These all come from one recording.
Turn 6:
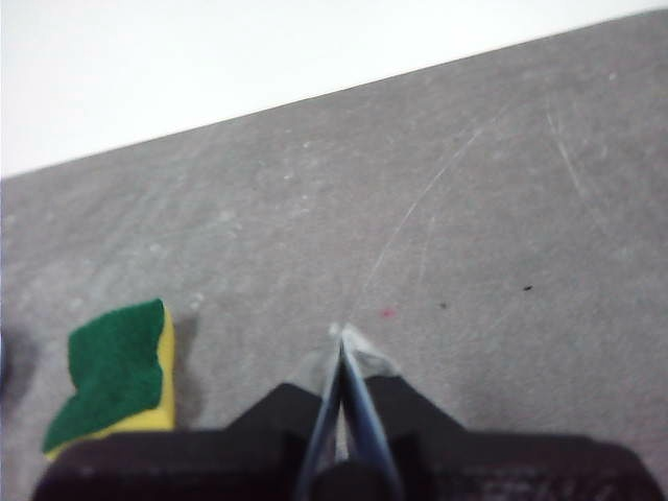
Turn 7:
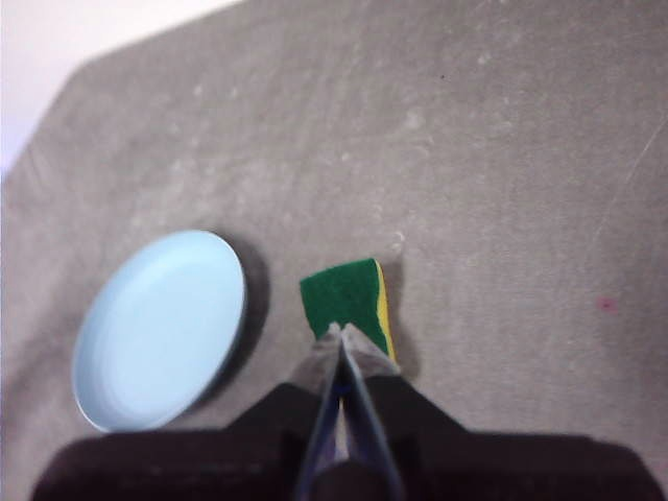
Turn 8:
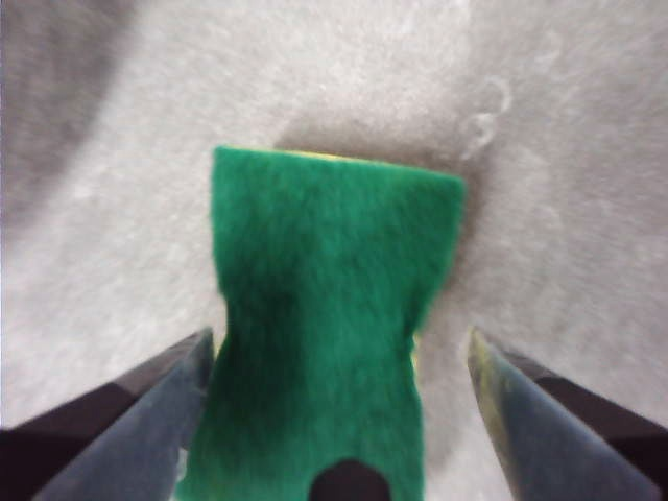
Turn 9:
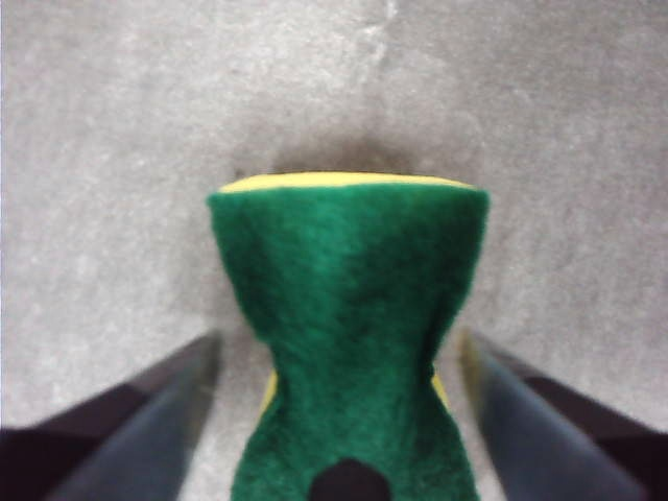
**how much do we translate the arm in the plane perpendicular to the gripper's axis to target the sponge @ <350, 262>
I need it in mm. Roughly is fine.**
2 millimeters right / 32 millimeters up

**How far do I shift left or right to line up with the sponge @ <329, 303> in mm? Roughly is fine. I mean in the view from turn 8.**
3 millimeters left

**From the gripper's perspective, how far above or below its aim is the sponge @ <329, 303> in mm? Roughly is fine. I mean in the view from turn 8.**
15 millimeters up

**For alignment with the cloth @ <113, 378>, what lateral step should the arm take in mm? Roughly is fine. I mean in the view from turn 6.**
135 millimeters left

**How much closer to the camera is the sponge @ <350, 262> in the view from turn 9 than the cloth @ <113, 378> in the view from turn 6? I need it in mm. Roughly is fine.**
175 millimeters

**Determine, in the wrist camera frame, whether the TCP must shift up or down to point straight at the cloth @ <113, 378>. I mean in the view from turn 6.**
Down

